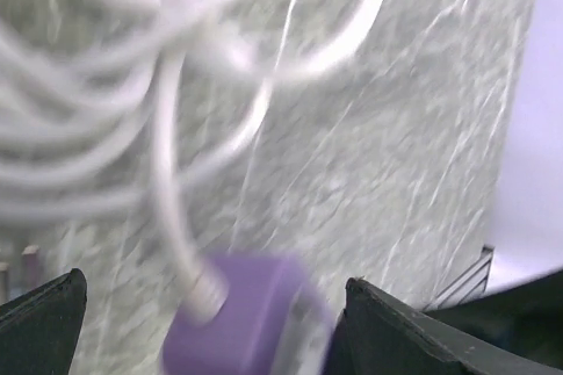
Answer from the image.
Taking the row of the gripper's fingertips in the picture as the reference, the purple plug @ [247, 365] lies below it.
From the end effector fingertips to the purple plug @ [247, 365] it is 3.4 cm.
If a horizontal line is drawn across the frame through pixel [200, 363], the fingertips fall above it.
